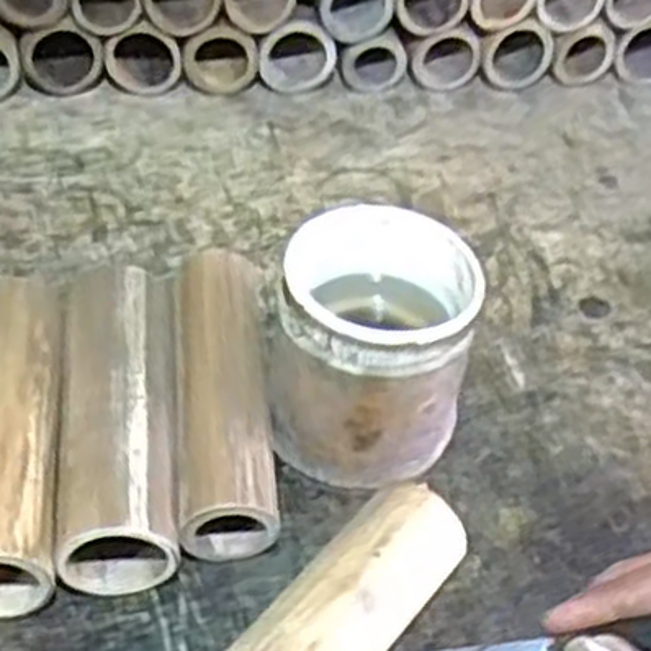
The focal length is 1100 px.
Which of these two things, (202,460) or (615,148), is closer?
(202,460)

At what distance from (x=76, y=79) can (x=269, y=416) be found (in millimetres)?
363

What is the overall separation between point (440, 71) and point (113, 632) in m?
0.531

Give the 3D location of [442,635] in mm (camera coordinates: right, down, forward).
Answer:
(57, 152, 531)

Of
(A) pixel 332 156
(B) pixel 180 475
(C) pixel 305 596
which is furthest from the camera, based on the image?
(A) pixel 332 156

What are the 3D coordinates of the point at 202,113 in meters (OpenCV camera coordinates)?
(-0.090, -0.154, 0.821)

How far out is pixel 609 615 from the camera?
1.102 ft

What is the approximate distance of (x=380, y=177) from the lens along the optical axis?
30.76 inches

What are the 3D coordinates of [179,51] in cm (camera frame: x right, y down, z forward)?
(-10.5, -19.7, 81.3)

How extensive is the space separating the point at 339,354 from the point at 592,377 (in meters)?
0.203

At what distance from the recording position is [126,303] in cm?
60.0

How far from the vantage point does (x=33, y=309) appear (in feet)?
1.942

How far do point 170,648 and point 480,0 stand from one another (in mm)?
532

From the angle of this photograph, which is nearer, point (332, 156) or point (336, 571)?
point (336, 571)

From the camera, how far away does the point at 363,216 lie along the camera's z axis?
1.836ft

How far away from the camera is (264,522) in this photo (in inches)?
20.71

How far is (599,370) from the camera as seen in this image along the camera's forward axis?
66.1 cm

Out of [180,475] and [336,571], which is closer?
[336,571]

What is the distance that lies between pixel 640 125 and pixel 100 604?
22.33 inches

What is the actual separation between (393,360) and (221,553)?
132 mm

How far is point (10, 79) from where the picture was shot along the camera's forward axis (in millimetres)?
803

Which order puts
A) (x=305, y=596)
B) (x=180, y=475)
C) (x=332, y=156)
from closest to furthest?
(x=305, y=596) → (x=180, y=475) → (x=332, y=156)

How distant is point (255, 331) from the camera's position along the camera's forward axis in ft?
1.996
